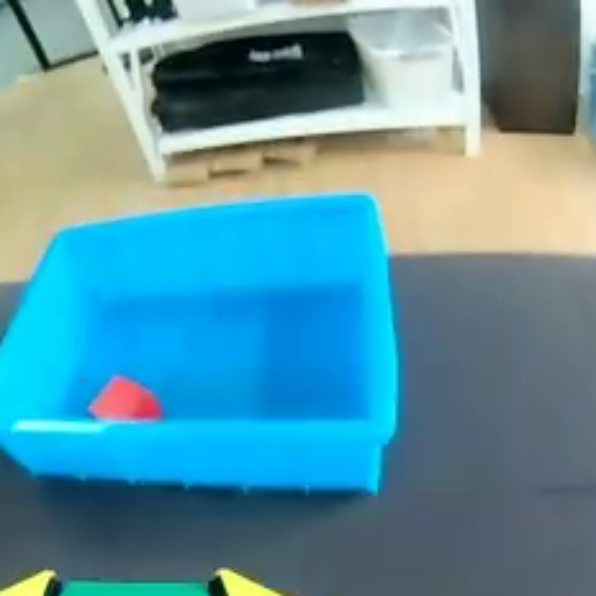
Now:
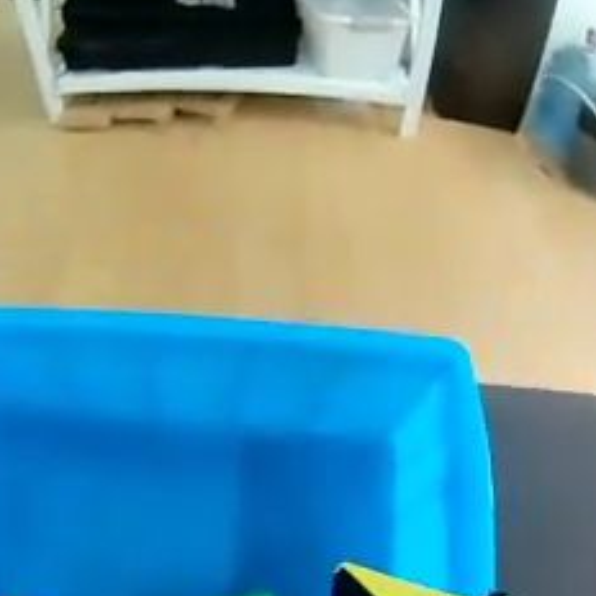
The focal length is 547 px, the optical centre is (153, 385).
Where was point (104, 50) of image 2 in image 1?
[193, 110]
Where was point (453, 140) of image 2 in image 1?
[516, 150]
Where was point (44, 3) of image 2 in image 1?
[135, 74]
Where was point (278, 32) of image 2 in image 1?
[343, 73]
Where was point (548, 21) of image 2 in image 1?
[577, 17]
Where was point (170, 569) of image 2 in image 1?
[232, 371]
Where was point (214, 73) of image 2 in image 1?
[293, 119]
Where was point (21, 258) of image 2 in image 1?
hidden
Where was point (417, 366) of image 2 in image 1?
[356, 216]
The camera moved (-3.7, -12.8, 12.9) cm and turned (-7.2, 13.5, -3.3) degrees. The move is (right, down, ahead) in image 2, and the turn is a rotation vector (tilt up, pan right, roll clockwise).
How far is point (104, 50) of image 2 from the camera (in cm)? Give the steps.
Match in image 1: (193, 110)
Lens distortion: too large to triangulate
Depth by eye ≈ 135.1 cm
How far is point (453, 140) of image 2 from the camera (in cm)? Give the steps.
Match in image 1: (516, 150)
Lens distortion: too large to triangulate
Depth by eye ≈ 135.8 cm
